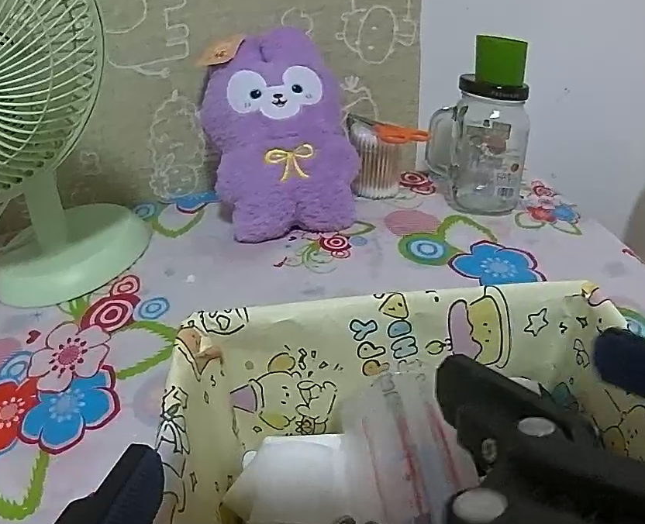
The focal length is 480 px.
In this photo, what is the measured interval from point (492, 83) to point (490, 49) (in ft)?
0.112

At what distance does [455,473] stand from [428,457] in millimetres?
12

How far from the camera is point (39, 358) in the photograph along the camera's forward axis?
30.9 centimetres

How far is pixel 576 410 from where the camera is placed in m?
0.202

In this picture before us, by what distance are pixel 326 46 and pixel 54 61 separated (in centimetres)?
31.4

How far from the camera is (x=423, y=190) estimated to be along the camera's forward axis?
0.533 metres

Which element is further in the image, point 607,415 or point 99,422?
point 99,422

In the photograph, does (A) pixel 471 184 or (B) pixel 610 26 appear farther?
(B) pixel 610 26

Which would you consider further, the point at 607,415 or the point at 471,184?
the point at 471,184

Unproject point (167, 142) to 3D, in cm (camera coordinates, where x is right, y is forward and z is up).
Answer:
(-17.4, 51.1, 13.9)

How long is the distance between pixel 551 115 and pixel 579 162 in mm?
99

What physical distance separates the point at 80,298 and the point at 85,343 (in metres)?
0.069

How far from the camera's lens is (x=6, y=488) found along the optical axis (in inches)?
8.30

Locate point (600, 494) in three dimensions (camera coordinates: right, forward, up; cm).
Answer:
(4.3, 5.7, -3.4)

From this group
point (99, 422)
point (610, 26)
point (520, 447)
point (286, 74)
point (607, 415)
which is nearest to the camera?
point (520, 447)

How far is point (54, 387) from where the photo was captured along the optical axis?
28.4 cm

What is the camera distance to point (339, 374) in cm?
20.5

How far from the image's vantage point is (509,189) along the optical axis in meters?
0.461

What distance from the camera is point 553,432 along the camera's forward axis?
0.074m

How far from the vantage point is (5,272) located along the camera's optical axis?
38.3 centimetres

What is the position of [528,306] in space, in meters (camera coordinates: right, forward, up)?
(0.094, 0.203, -0.019)

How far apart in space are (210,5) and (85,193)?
0.257m

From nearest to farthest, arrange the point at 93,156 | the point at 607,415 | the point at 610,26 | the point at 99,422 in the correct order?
the point at 607,415 < the point at 99,422 < the point at 93,156 < the point at 610,26
